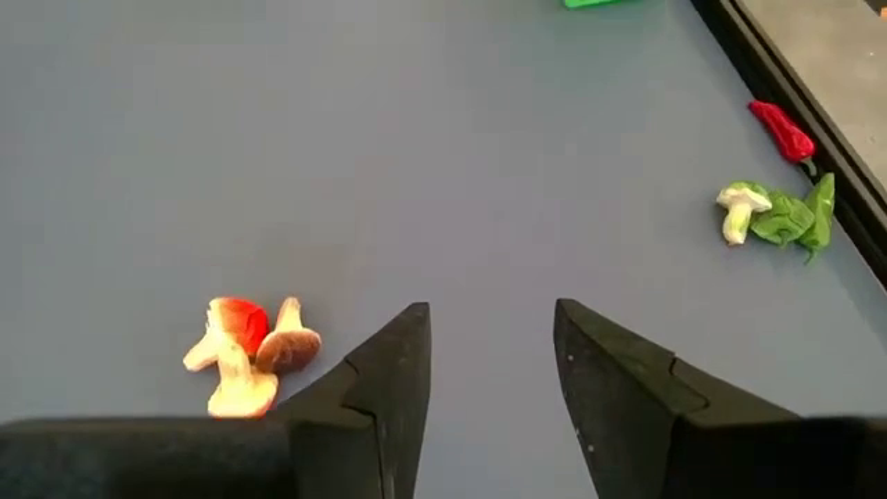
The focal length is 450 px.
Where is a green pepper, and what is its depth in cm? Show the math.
Location: (780, 223)
Endpoints: (771, 242), (796, 199)
Size in pixels = √((796 - 771)² + (242 - 199)²) = 50 px
Actual size ≈ 2.8 cm
Depth = focal length × actual size / size in pixels = 450 × 2.8 / 50 = 25.2 cm
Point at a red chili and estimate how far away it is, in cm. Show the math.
Location: (796, 144)
Endpoints: (764, 101), (805, 160)
Size in pixels = √((805 - 764)² + (160 - 101)²) = 72 px
Actual size ≈ 4.9 cm
Depth = focal length × actual size / size in pixels = 450 × 4.9 / 72 = 30.6 cm
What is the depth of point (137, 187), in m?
0.236
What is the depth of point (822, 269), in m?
0.259
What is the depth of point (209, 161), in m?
0.248
